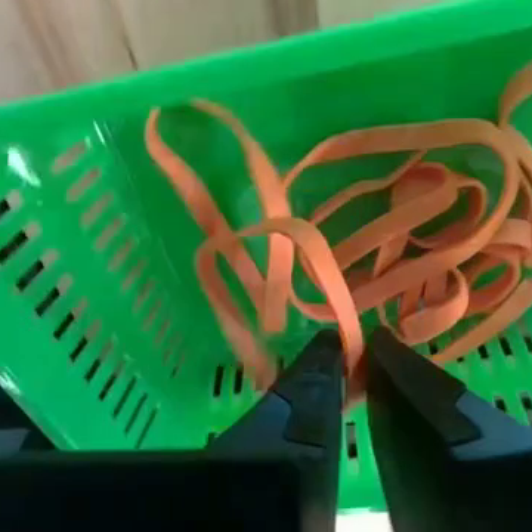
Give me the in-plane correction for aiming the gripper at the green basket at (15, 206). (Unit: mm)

70 millimeters to the left / 34 millimeters up

